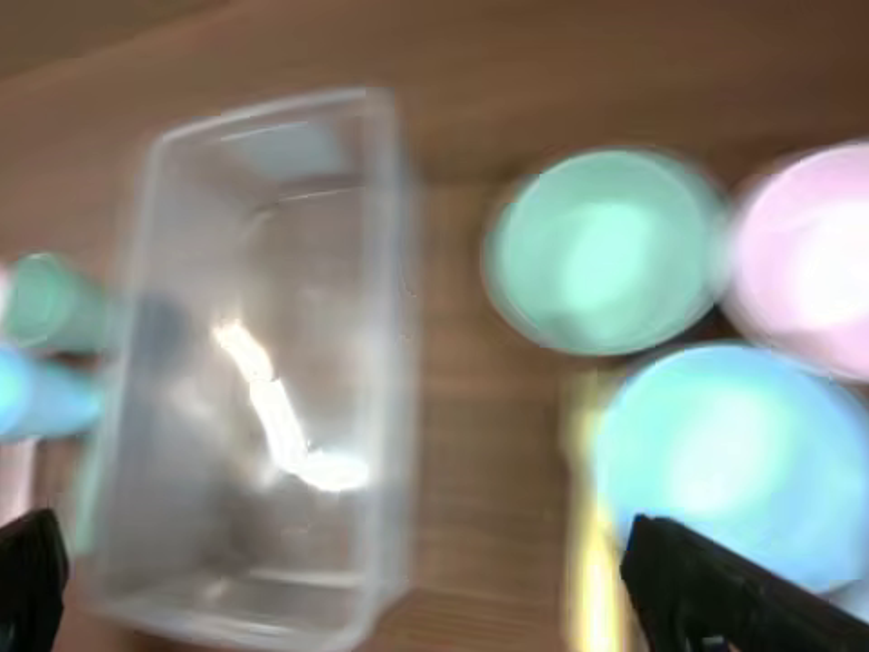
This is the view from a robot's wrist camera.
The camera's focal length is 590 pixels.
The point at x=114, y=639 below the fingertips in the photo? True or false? True.
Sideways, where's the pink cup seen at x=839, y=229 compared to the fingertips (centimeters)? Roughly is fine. Roughly 27 centimeters right.
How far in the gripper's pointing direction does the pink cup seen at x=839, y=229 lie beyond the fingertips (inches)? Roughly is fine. 10 inches forward.
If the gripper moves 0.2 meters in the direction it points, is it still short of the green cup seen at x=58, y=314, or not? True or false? True.
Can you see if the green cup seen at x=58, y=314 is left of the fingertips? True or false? True.
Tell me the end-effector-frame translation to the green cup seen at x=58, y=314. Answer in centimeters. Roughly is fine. It's 23 centimeters left, 11 centimeters down and 33 centimeters forward in the gripper's frame.
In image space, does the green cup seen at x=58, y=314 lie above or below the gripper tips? The green cup seen at x=58, y=314 appears above the gripper tips in the image.
